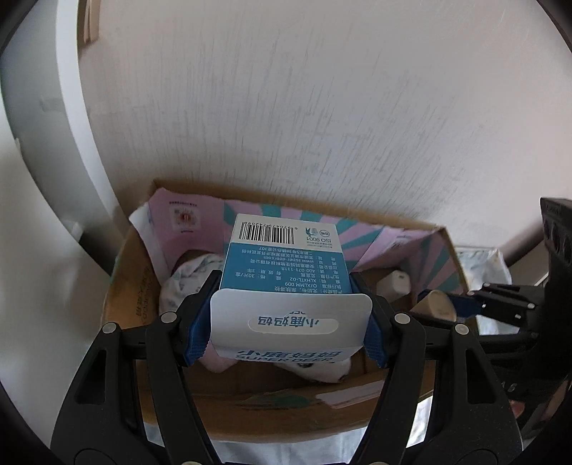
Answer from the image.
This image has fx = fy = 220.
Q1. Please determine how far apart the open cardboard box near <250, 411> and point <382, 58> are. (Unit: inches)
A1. 9.2in

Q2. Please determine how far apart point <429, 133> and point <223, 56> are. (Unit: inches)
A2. 6.0in

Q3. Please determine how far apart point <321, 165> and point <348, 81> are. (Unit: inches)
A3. 2.7in

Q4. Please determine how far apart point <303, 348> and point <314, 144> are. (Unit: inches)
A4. 4.9in

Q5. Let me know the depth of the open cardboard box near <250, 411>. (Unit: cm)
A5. 10.9cm

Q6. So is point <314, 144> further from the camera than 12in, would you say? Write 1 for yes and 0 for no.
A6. 0

